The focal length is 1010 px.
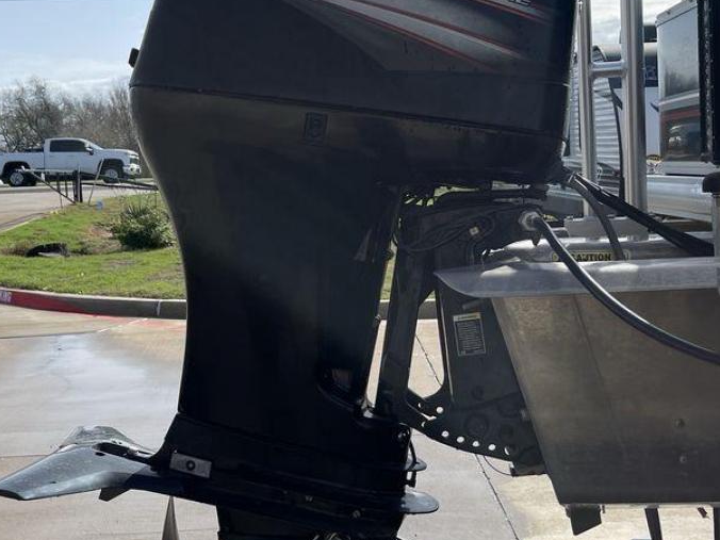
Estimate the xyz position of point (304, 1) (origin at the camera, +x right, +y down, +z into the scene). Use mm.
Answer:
(-100, -480, 1773)

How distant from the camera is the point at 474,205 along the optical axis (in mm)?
1832

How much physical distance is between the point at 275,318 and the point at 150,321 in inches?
299

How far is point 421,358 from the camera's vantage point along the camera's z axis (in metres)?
6.62

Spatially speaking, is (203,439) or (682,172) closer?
(203,439)

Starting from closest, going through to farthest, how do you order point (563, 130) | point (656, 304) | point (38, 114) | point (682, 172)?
point (656, 304) < point (563, 130) < point (682, 172) < point (38, 114)

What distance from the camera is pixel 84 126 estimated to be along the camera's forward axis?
76543 mm

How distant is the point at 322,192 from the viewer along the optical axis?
1.82 metres

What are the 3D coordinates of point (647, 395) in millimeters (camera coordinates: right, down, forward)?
(470, 203, 1704)

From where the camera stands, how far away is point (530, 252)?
1822 millimetres

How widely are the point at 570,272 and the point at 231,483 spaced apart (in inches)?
28.2

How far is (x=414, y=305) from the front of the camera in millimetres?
1833

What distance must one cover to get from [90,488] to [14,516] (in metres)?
3.14

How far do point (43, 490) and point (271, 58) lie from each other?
2.70 feet

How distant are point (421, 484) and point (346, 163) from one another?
3265mm

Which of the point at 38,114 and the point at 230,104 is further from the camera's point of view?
the point at 38,114

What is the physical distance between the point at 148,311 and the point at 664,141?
6.29m

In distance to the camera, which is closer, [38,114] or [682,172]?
[682,172]

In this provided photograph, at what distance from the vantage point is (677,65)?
3.93 metres

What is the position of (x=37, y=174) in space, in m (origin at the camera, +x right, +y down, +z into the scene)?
(-14.18, -4.22, 44.00)

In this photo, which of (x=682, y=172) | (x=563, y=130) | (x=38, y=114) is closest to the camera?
(x=563, y=130)

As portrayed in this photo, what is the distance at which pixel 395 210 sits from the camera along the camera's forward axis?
1.85m

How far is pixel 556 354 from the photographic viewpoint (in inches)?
65.4
